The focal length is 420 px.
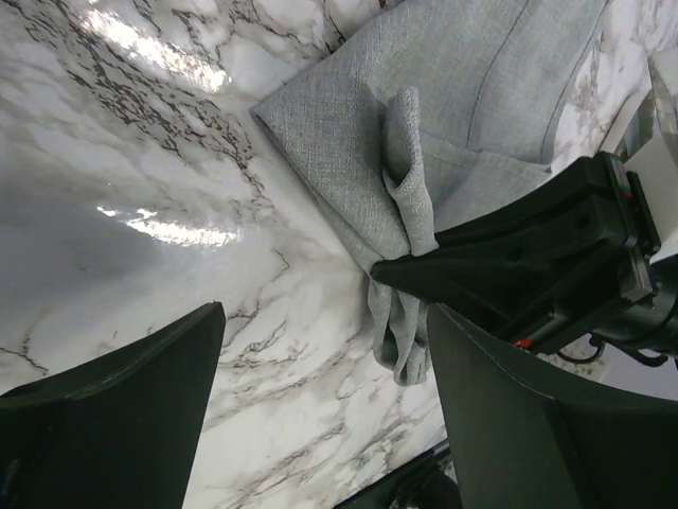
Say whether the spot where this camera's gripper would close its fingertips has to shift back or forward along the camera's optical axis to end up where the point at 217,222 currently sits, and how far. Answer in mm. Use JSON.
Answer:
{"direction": "forward", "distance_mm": 19}

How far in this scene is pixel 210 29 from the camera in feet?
0.438

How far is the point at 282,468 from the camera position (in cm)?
29.9

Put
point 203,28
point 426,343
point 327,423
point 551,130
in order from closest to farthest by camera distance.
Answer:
point 203,28 < point 426,343 < point 327,423 < point 551,130

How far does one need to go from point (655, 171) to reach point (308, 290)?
0.575 ft

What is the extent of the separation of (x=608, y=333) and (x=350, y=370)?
16.7cm

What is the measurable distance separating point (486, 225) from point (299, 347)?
5.00 inches

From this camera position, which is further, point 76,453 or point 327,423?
point 327,423

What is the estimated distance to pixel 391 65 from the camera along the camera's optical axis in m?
0.189

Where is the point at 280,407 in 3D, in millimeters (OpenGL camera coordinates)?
(-39, -93, -261)

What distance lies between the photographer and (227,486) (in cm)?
25.8

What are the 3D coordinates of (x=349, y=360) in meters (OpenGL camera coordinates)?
(0.005, -0.072, -0.298)

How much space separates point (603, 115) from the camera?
47.9 centimetres

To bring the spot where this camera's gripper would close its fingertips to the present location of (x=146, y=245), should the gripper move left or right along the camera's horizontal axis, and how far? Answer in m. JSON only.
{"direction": "left", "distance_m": 0.065}

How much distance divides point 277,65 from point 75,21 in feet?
0.219

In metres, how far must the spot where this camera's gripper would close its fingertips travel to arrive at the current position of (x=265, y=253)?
0.058

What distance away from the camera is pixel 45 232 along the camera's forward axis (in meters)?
0.125

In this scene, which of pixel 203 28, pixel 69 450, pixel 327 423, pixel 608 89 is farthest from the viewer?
pixel 608 89

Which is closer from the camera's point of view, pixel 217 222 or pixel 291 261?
pixel 217 222

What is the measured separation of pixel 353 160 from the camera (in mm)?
181

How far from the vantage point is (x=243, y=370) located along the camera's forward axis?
0.220 metres

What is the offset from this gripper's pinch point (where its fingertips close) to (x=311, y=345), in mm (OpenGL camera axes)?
(-12, -34, -107)

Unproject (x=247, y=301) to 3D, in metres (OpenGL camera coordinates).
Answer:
(-0.046, -0.020, -0.200)

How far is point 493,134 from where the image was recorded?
0.289 metres

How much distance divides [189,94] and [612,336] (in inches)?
9.08

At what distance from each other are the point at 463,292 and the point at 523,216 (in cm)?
5.1

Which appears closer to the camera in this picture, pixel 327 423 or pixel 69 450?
pixel 69 450
